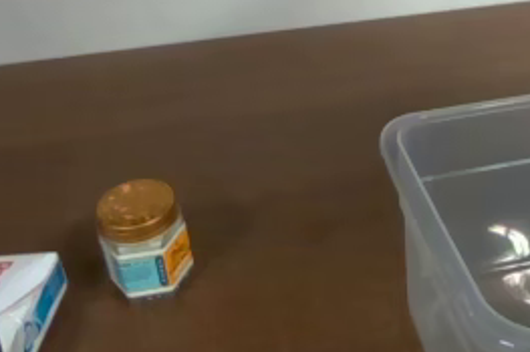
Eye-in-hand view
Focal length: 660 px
Query: Which half of the photo, left or right, would you crop off to get rid of the jar at (144,238)?
Result: left
Query: Sweeping your eyes across from the left edge, would the jar at (144,238) be seen after or before the midpoint?
Result: before
